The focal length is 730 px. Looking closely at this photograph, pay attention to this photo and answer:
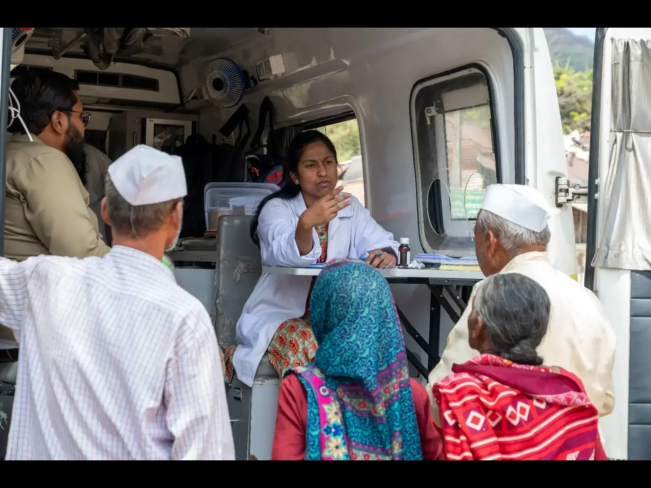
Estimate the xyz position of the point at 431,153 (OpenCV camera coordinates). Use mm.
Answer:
(645, -552, 4434)

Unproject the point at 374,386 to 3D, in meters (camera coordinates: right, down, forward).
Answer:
(0.13, 0.38, 1.94)

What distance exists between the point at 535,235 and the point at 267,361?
5.25ft

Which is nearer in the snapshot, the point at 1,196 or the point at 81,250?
the point at 1,196

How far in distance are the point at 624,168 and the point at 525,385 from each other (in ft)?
5.83

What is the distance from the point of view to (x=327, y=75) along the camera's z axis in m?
5.19

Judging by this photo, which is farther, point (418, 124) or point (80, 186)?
point (418, 124)

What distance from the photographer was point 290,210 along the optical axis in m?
4.18

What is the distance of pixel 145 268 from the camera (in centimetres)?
178

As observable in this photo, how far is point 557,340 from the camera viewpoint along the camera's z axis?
7.95 feet

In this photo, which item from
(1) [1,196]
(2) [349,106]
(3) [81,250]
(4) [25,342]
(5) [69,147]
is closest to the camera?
(4) [25,342]

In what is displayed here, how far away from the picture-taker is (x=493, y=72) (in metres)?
3.88

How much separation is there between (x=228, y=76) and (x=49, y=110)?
9.35 ft

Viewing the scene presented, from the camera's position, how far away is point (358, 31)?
469 centimetres

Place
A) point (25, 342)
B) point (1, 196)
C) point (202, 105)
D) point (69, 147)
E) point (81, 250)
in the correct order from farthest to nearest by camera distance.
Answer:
point (202, 105) → point (69, 147) → point (81, 250) → point (1, 196) → point (25, 342)

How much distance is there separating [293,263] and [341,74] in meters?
1.83

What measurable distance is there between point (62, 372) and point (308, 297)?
2.38 m

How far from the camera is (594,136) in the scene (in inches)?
131

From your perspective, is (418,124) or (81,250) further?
(418,124)

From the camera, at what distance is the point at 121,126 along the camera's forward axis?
22.0ft

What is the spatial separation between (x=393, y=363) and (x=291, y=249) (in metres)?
1.77

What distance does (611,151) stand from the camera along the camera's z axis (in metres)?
3.30

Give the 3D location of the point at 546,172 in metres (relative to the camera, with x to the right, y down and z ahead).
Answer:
(1.09, -0.35, 3.58)
